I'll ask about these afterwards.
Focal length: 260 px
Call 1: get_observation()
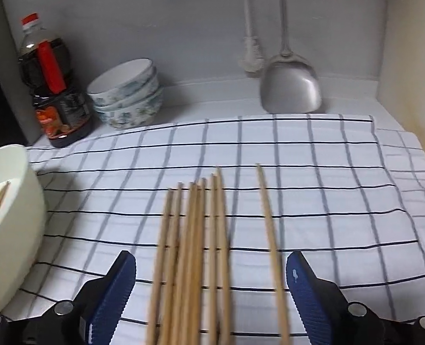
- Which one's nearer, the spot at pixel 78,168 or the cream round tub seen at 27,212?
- the cream round tub seen at 27,212
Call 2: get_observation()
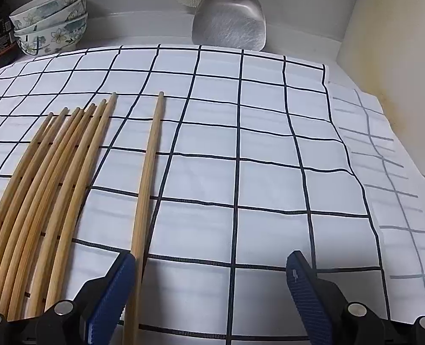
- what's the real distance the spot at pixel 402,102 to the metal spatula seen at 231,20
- 22.4 centimetres
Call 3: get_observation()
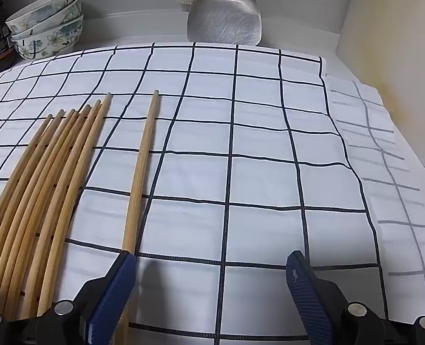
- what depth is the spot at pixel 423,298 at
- 11.1 centimetres
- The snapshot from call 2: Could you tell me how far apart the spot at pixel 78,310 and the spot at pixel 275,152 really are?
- 16.6 centimetres
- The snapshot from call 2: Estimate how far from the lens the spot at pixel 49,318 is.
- 5.9 centimetres
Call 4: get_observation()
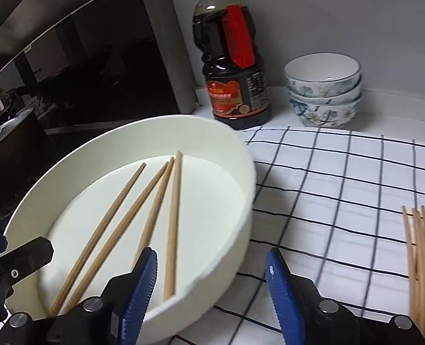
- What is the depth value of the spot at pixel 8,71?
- 66.0 centimetres
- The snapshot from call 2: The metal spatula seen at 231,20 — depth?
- 28.2 centimetres
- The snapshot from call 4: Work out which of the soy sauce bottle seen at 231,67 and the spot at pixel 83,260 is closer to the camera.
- the spot at pixel 83,260
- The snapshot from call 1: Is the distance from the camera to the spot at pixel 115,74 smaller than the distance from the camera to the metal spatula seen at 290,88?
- no
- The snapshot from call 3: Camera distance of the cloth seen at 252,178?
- 16.9 centimetres
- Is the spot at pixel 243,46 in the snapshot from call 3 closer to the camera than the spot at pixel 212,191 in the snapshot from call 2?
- no
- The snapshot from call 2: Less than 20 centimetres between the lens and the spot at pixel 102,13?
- no
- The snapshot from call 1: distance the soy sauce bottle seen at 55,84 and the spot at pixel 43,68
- 3.7 centimetres
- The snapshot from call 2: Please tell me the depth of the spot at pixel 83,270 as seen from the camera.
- 12.0 centimetres
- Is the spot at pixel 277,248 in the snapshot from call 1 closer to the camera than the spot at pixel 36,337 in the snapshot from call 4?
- no
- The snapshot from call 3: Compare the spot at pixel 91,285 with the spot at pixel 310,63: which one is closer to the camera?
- the spot at pixel 91,285
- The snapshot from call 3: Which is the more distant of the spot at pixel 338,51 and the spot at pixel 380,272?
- the spot at pixel 338,51
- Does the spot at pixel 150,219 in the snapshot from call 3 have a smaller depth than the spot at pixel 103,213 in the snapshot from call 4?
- yes
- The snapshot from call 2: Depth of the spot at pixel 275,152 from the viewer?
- 19.3 centimetres
